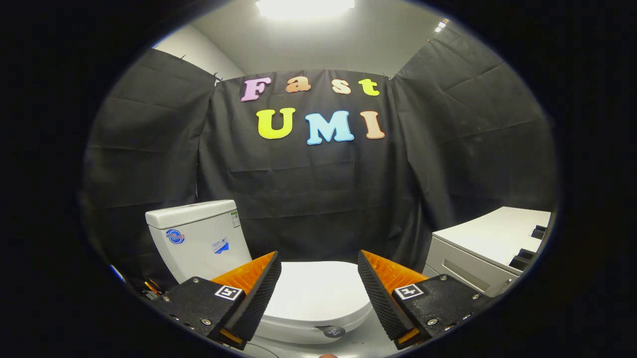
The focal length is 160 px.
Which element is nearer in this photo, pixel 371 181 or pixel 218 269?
pixel 218 269

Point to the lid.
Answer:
[316,291]

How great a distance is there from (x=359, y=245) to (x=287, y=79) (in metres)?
1.871

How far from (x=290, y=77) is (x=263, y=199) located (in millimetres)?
1383

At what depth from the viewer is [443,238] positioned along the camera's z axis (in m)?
0.341

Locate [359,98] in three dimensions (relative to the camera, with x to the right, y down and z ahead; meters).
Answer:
(0.346, -0.961, 1.327)

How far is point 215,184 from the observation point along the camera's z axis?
998mm

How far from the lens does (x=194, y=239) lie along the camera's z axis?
320mm

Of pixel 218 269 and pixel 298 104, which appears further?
pixel 298 104

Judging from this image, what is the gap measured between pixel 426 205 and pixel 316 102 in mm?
1288

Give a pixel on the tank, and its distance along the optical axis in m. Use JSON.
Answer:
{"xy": [199, 238], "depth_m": 0.339}

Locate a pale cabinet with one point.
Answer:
(477,253)

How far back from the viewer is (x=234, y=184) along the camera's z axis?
3.511 ft

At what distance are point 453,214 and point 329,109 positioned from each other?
1.304 metres

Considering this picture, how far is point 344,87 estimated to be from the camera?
133.5 cm

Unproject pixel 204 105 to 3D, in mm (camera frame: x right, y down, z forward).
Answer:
(-1041, -804, 969)

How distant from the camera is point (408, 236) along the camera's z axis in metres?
1.040

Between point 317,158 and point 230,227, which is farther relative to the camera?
point 317,158

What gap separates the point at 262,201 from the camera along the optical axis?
110.7cm

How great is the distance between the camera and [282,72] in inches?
50.24
